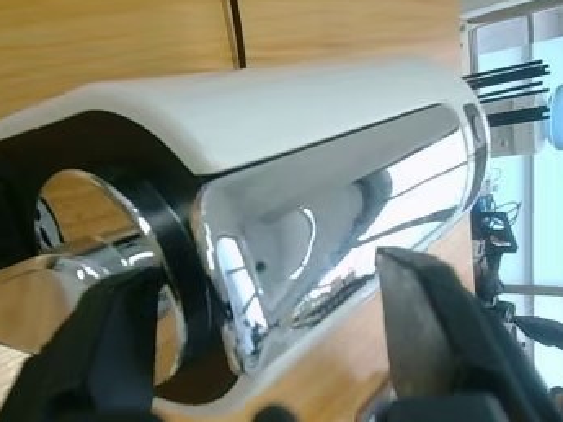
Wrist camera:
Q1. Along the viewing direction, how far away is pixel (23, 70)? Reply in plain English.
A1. Maybe 0.289 m.

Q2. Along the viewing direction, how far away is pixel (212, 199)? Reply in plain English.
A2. Maybe 0.121 m.

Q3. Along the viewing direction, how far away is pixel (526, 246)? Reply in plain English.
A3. Maybe 3.027 m.

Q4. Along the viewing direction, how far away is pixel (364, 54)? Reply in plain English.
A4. Maybe 0.626 m.

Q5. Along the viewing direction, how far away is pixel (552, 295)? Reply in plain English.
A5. Maybe 3.023 m.

